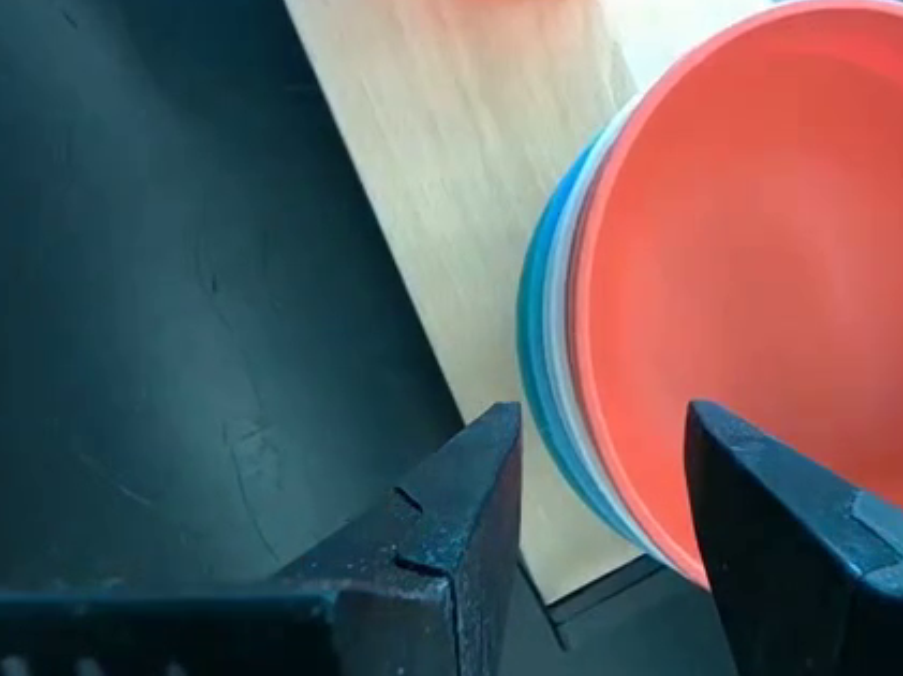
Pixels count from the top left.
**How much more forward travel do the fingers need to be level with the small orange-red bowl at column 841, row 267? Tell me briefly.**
12.1 centimeters more.

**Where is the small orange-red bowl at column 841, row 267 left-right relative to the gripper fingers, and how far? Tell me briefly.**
8.0 centimeters right or so.

